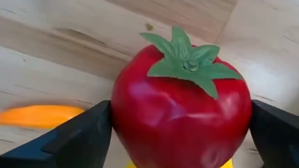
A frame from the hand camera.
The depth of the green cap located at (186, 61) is 0.10 metres.
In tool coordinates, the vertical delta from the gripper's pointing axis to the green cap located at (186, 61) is 0.03 metres up.
